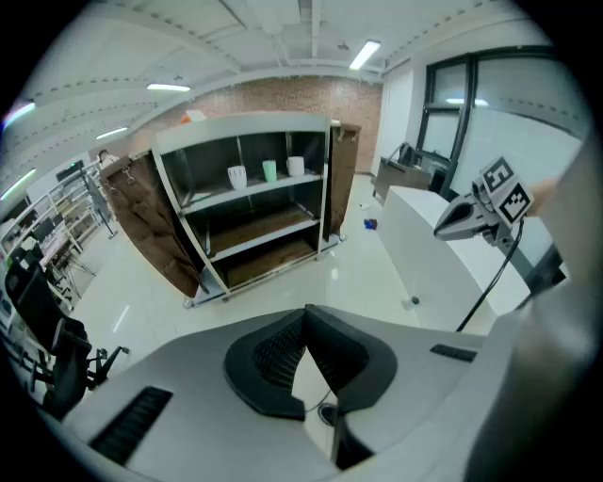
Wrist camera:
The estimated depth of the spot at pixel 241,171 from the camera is 0.56 meters.
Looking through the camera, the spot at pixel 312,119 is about 0.53 meters away.
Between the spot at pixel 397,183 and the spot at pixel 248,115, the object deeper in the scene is the spot at pixel 397,183.
